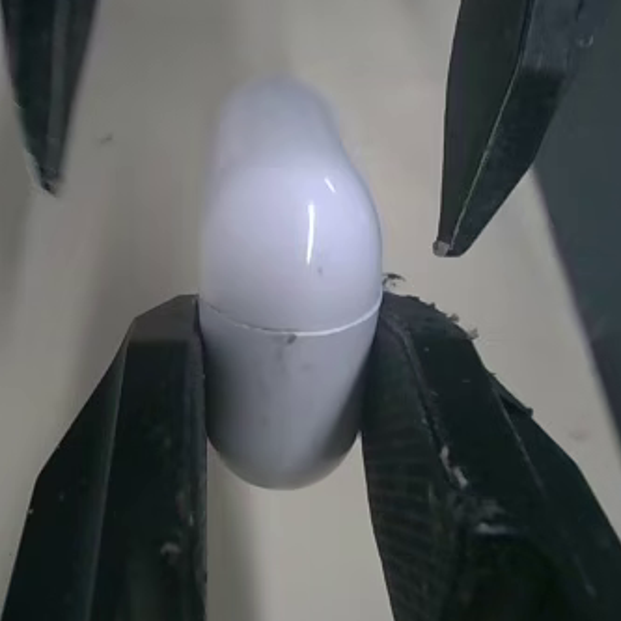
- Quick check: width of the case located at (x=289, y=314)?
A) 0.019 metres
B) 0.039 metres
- A
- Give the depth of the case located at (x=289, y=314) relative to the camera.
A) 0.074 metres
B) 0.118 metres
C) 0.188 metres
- A
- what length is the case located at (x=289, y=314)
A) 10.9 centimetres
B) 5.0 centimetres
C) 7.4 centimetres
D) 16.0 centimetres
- B
